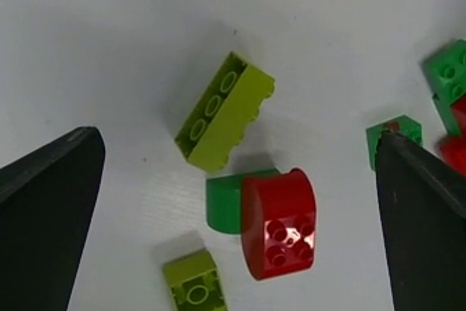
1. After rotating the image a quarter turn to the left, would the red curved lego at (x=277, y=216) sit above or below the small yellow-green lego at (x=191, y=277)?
Above
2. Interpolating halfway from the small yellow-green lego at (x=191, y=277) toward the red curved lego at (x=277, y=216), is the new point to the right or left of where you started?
Right
